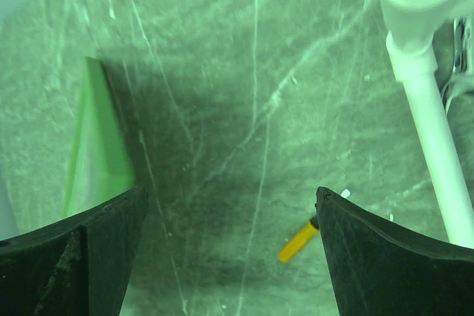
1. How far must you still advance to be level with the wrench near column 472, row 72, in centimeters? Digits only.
13.7
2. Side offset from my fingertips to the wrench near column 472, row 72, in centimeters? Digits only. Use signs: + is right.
+20.9
